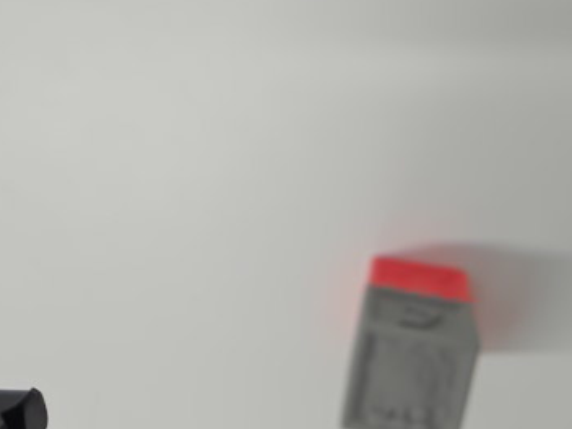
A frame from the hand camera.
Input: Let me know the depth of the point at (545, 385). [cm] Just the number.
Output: 46.7
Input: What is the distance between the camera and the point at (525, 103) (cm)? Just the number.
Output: 43.4
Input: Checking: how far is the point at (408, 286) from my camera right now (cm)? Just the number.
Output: 42.8
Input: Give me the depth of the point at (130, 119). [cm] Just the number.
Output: 46.8
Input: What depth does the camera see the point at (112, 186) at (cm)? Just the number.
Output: 47.8
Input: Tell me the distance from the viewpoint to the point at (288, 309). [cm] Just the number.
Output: 47.9
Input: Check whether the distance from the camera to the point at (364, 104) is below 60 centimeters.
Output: yep
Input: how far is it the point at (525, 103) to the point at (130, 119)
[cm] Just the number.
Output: 21.7
